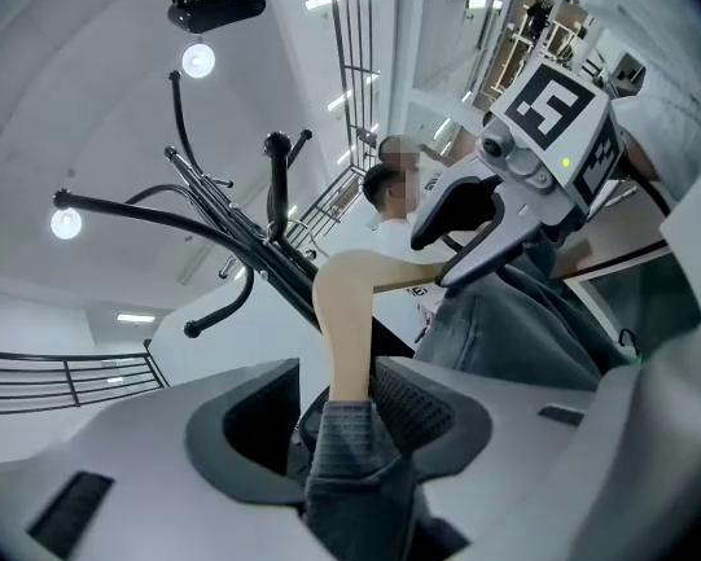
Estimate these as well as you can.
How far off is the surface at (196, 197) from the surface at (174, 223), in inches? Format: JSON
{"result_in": 4.3}
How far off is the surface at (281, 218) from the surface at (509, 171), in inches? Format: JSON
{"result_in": 8.0}
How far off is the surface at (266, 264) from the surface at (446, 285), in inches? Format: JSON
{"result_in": 7.2}
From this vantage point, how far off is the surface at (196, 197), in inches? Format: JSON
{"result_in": 9.2}
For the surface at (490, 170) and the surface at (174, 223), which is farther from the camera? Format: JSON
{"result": "surface at (174, 223)"}
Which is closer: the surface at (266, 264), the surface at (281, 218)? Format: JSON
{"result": "surface at (281, 218)"}
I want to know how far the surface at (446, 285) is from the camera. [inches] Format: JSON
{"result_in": 6.5}
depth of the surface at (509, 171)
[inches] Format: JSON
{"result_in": 4.7}
